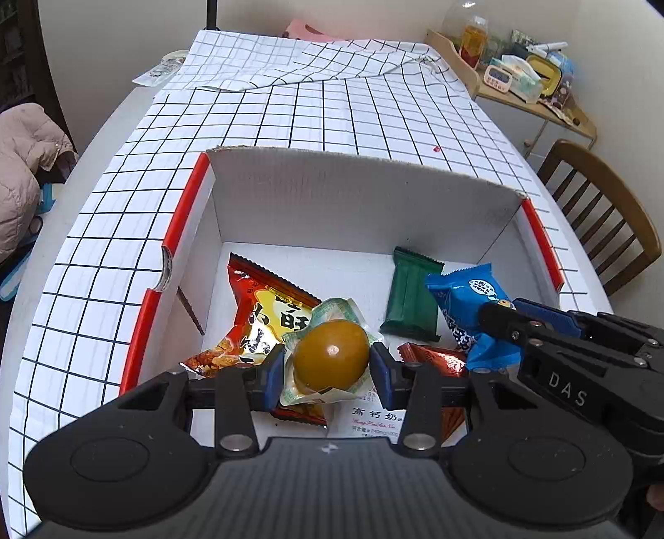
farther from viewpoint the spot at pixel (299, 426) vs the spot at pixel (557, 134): The spot at pixel (557, 134).
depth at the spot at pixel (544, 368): 4 in.
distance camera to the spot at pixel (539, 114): 27 in.
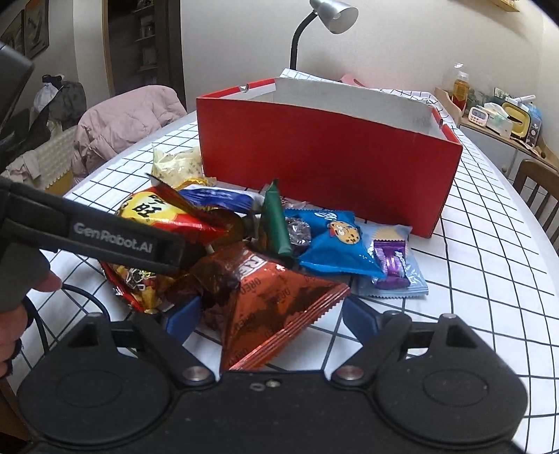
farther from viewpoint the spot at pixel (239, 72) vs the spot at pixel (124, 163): The spot at pixel (239, 72).
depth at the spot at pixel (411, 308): 7 in.
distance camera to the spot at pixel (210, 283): 5 in.
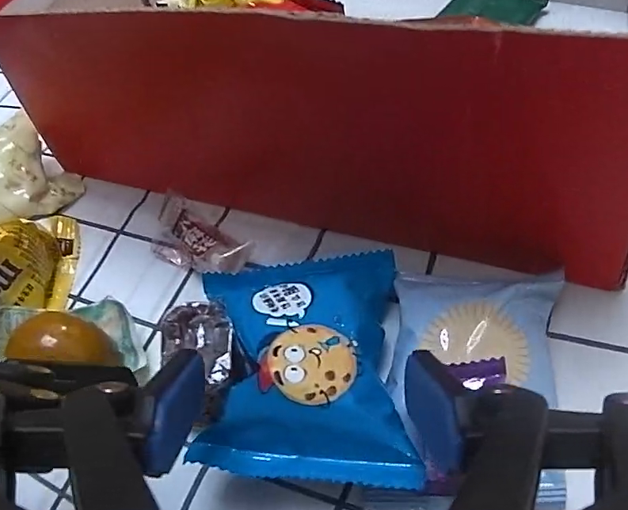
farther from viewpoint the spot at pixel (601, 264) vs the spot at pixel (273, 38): The spot at pixel (601, 264).
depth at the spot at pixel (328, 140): 8 in.
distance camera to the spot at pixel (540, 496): 6 in.
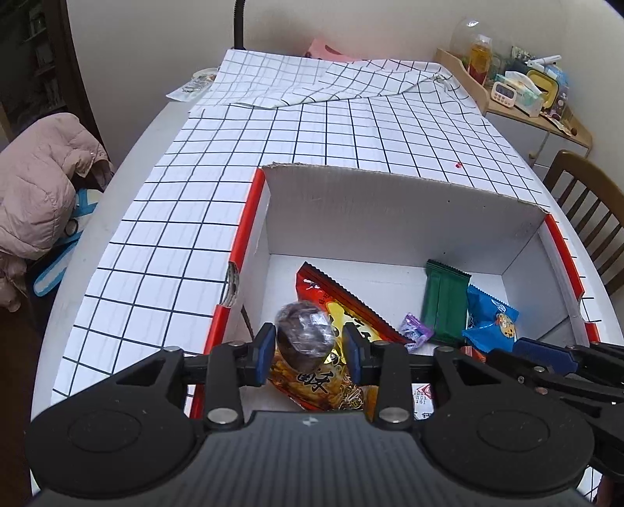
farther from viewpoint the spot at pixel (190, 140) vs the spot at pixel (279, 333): The spot at pixel (190, 140).
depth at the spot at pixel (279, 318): 6 in.
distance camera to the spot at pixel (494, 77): 26 in.
